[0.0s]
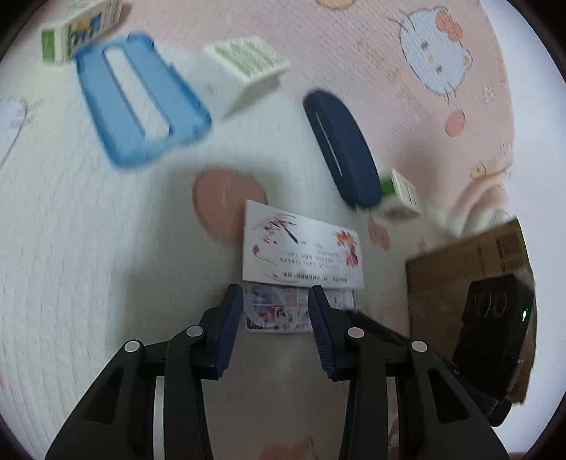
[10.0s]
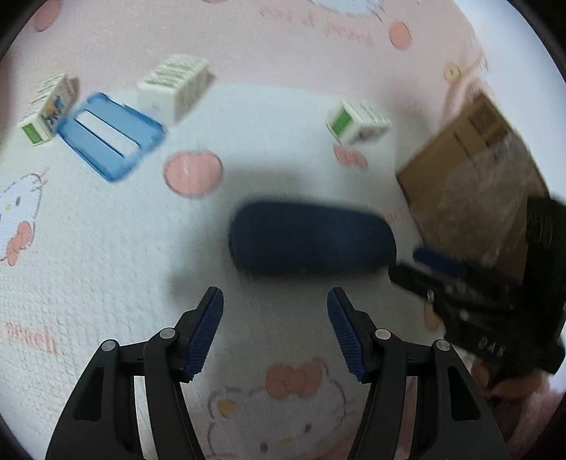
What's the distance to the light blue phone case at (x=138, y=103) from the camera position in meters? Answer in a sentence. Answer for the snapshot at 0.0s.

The distance between the camera and the light blue phone case at (x=138, y=103) comes out to 0.109m.

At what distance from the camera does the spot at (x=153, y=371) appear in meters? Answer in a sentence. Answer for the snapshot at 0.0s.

Seen from the camera, the spot at (x=153, y=371) lies at a depth of 0.060m.

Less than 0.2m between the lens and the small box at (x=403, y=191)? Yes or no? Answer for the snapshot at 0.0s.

no

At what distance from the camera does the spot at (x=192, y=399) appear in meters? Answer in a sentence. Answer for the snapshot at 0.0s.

The z-distance from the camera to the spot at (x=192, y=399) is 0.045m.

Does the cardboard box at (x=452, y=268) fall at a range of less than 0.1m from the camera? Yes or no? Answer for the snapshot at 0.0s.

no

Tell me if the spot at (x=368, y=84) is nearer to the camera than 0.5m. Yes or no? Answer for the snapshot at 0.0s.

yes

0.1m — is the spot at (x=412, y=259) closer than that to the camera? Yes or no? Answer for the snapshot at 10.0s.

no

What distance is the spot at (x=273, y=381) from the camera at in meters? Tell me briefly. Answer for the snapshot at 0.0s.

From the lens, the spot at (x=273, y=381) is about 0.121m away.

